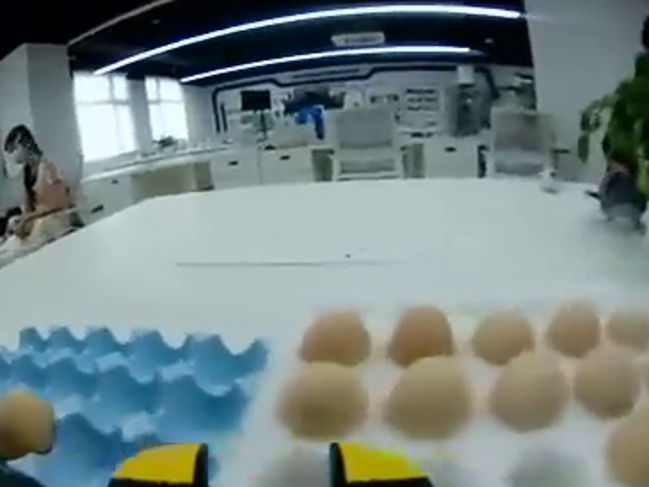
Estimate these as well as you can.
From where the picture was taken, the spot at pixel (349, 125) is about 95 in away.
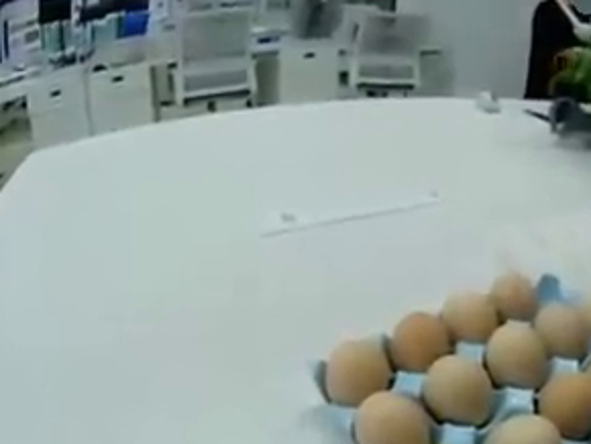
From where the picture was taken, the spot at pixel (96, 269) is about 17 in away.
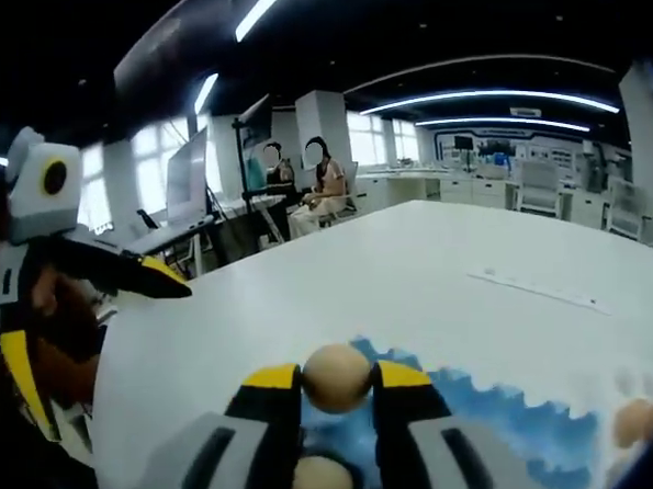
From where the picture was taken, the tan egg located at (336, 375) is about 4 in away.
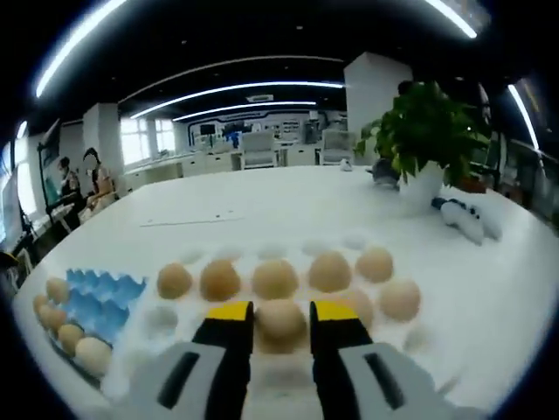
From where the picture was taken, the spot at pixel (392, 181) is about 21 in away.
